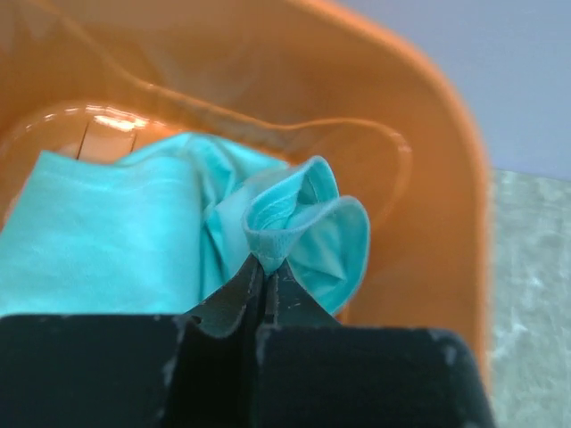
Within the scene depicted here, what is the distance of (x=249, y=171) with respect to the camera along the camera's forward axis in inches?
10.74

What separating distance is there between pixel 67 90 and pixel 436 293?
0.26 metres

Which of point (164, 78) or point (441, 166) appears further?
point (164, 78)

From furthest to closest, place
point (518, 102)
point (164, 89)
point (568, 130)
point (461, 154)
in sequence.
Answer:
1. point (568, 130)
2. point (518, 102)
3. point (164, 89)
4. point (461, 154)

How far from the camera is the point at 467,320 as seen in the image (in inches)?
6.53

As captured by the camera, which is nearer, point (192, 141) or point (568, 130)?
point (192, 141)

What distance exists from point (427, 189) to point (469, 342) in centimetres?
8.4

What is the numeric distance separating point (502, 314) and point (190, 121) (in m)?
0.40

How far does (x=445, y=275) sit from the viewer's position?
0.18 meters

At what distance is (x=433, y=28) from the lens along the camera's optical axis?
0.21m

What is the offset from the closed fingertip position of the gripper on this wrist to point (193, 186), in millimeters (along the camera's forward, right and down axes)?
(65, -50, -36)

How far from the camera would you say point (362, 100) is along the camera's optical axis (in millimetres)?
203

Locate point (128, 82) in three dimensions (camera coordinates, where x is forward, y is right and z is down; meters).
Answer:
(0.223, -0.100, -0.086)

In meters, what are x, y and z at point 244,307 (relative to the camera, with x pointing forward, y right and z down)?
(0.086, -0.010, 0.022)

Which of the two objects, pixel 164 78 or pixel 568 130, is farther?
pixel 568 130

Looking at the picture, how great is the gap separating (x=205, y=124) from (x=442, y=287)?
193 millimetres

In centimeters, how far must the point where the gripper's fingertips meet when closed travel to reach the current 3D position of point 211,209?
8.6

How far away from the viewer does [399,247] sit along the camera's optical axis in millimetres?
218

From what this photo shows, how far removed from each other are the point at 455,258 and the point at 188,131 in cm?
20.4

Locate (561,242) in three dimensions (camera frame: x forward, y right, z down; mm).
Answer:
(469, 377, 35)

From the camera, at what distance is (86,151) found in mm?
242

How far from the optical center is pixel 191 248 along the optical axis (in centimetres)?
19.6

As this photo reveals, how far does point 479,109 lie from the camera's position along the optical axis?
303 millimetres

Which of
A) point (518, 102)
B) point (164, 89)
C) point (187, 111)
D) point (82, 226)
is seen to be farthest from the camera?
point (518, 102)

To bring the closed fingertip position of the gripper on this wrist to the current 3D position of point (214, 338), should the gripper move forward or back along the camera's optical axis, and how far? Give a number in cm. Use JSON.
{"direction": "back", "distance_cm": 10.7}

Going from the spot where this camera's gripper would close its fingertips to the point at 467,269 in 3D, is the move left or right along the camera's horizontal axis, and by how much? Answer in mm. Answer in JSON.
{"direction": "right", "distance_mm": 97}

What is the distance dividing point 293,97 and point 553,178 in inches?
18.14
